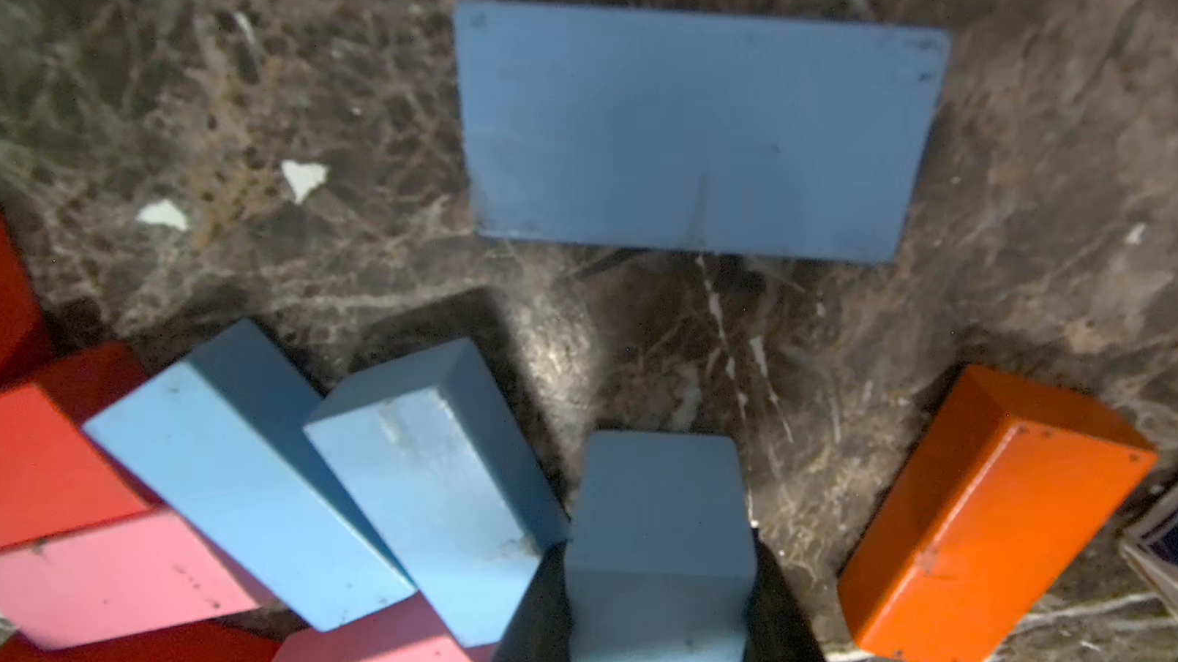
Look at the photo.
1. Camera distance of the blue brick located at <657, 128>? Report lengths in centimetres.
About 6.4 centimetres.
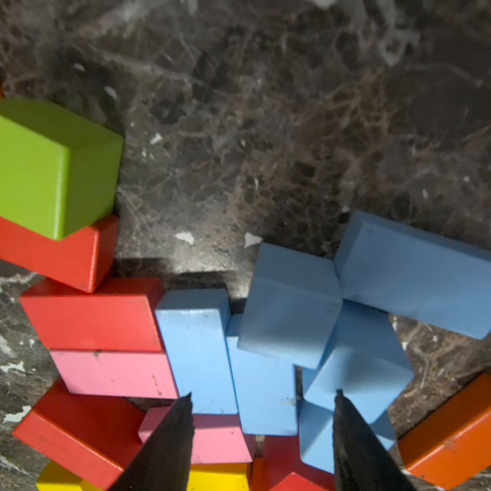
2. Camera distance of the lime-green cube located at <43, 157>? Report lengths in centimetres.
About 7.9 centimetres.
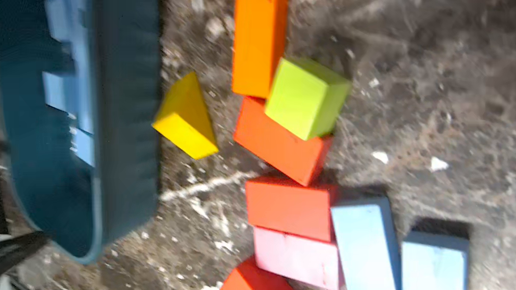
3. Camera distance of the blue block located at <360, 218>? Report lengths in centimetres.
About 18.8 centimetres.
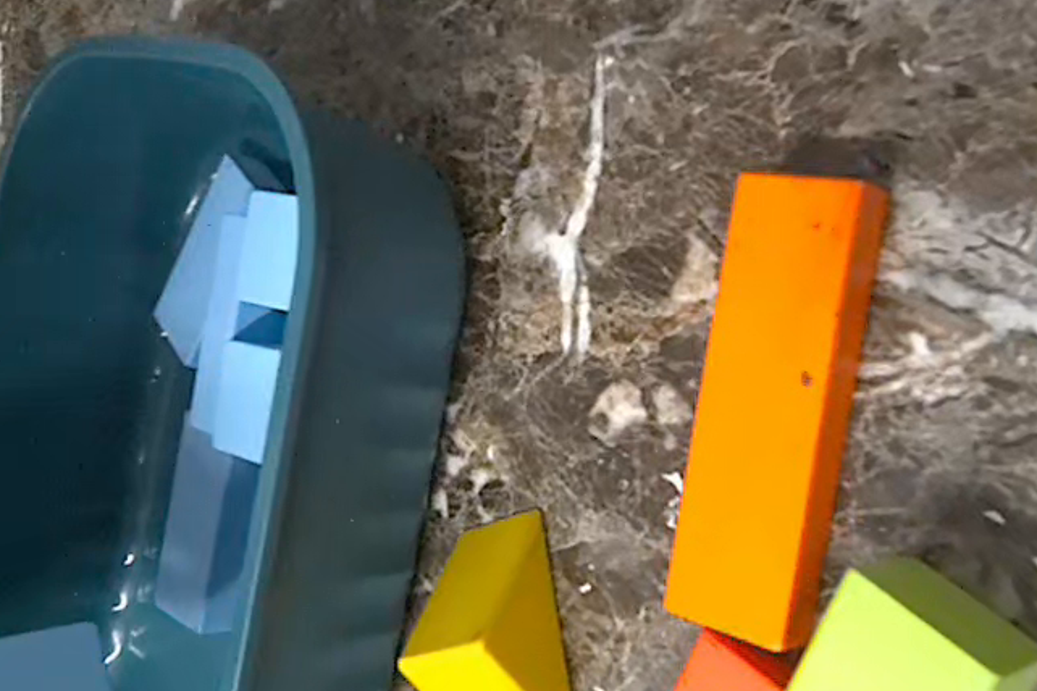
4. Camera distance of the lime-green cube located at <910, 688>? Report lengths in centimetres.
About 18.4 centimetres.
